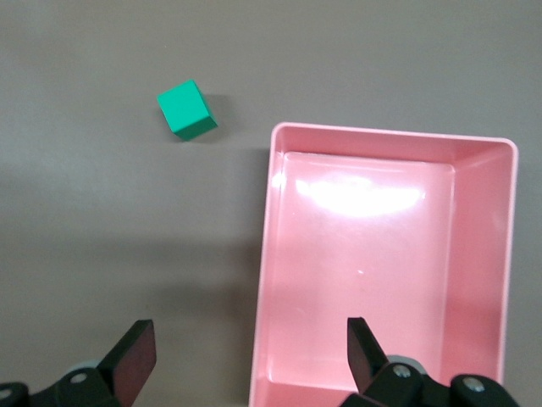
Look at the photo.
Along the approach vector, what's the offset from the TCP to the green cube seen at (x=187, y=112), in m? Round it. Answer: about 0.24m
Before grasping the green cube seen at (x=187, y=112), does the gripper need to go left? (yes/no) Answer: yes
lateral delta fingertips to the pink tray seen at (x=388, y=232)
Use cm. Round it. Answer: right by 16cm
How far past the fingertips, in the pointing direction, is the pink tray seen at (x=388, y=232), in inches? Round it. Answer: about 10in
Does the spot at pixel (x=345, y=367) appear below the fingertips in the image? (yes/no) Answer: yes
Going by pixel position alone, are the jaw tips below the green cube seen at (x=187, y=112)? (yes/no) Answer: yes
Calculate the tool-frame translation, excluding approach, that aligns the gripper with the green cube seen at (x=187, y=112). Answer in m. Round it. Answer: left by 0.09m, up by 0.14m
